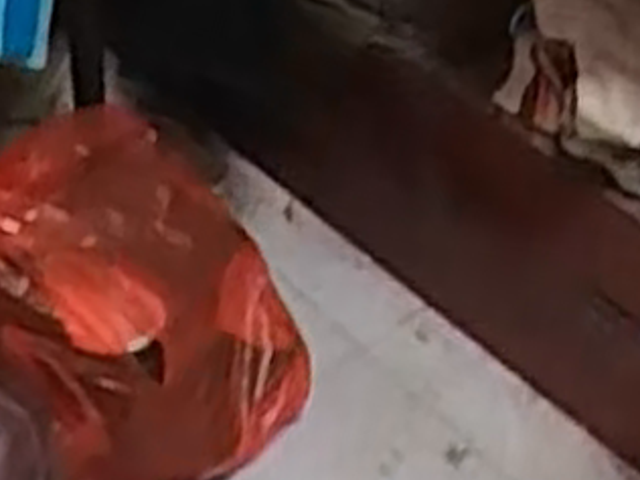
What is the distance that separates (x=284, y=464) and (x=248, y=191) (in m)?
0.347

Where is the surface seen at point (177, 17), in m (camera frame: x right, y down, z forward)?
(-0.126, -0.198, 1.430)

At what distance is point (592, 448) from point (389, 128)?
34.7 cm

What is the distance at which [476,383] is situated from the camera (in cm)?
151.2

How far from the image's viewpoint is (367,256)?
1608 millimetres

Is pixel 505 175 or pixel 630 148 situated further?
pixel 505 175

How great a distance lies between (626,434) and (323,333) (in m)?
0.305

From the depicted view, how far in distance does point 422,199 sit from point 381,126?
0.090 meters

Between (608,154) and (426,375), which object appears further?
(426,375)

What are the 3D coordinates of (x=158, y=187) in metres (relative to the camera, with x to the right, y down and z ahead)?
(-0.135, -0.045, 1.370)

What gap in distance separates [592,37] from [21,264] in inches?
19.25

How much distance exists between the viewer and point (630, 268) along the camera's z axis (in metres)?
1.305

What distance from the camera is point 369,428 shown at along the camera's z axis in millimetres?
1470

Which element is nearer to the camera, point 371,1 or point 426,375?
point 371,1

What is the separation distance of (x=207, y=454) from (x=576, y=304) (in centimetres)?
33.8

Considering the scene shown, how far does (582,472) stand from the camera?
4.705 feet

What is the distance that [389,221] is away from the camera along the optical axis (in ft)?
5.070

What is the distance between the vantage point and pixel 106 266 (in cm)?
130.4

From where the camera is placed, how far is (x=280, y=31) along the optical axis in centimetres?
139.9

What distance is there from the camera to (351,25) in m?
1.360

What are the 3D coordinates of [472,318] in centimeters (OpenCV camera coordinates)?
(14.8, 7.6, 154.3)
